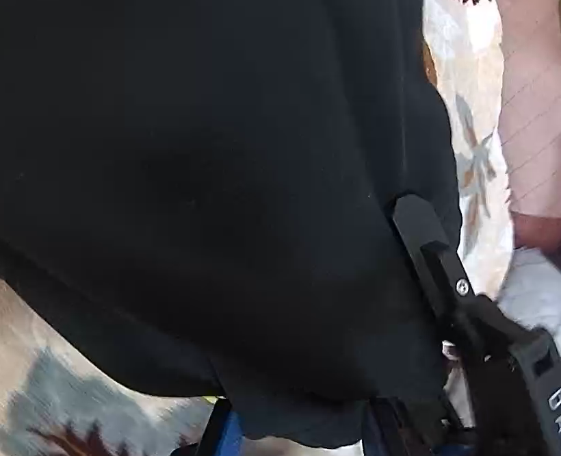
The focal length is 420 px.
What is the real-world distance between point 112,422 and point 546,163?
0.511m

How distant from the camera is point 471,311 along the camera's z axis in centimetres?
12.8

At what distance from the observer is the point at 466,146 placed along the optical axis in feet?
1.177

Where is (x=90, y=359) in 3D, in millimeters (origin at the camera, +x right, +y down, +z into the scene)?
(-64, 41, 126)

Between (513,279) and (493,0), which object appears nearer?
(493,0)

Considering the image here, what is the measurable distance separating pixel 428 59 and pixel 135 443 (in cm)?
29.6

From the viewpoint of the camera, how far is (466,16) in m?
0.327

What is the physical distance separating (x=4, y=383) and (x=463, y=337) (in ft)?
0.497

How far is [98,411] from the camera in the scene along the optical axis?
0.132 meters

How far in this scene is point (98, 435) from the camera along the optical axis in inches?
5.16

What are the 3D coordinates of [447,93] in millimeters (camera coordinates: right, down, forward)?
(131, -113, 310)

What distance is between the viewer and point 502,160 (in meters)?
0.455

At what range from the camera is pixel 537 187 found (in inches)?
18.28

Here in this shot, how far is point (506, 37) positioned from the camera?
367 millimetres

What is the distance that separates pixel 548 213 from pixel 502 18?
0.266 m

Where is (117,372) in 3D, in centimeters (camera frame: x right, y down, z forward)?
(-5.7, 4.8, 13.2)

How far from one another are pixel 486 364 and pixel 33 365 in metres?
0.147

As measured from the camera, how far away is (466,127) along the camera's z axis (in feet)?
1.155

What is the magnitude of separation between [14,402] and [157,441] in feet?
0.219
